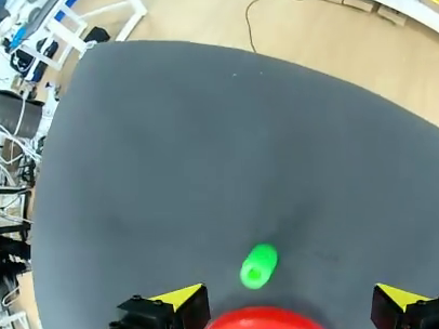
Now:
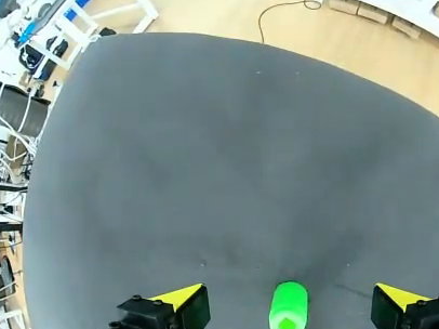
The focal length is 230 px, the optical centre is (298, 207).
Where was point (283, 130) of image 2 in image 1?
[255, 122]
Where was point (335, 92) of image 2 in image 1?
[298, 88]
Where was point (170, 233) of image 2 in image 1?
[166, 210]
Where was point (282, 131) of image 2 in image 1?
[254, 123]
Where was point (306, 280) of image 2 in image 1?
[276, 244]
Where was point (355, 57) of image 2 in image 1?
[340, 46]
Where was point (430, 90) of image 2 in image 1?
[416, 76]
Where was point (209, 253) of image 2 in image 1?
[198, 225]
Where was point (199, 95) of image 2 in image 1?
[187, 96]
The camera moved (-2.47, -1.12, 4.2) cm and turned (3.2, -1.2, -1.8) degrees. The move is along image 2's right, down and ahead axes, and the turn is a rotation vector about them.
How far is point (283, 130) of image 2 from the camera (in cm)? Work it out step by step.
In image 1: (255, 122)
Lens distortion: too large to triangulate
Depth ≈ 18.5 cm
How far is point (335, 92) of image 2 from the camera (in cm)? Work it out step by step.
In image 1: (298, 88)
Lens distortion: too large to triangulate
Depth ≈ 18.6 cm
